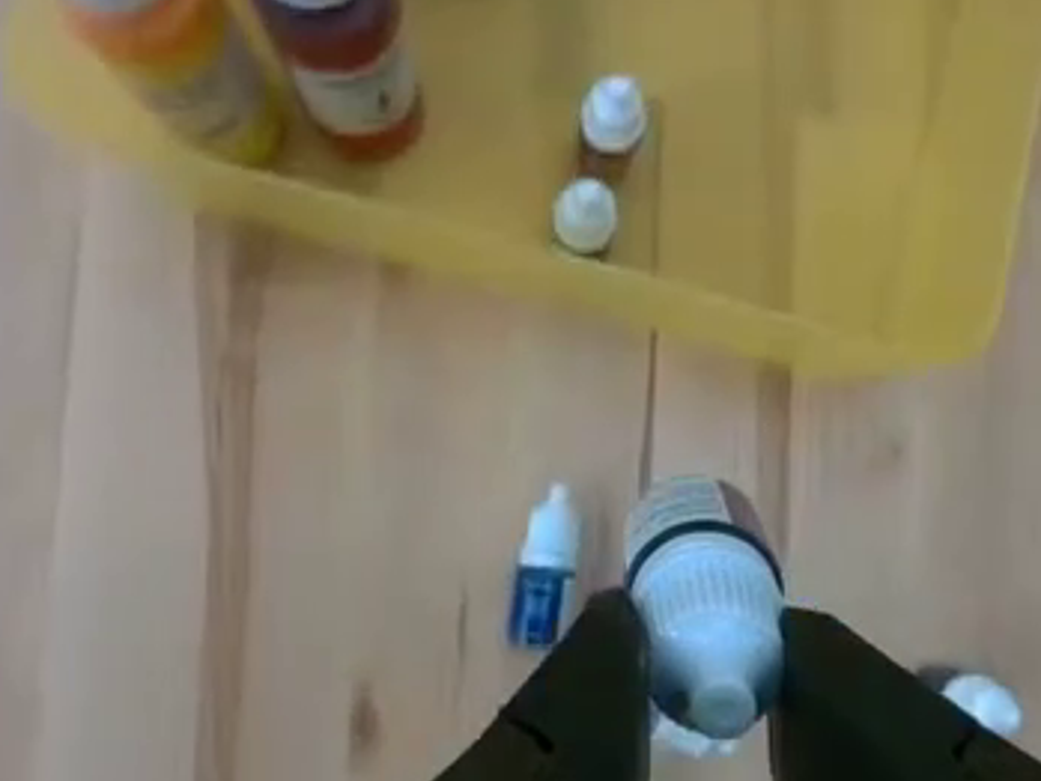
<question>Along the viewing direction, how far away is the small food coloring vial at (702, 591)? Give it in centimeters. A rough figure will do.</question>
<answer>10</answer>
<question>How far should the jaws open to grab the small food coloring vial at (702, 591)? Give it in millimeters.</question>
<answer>15</answer>
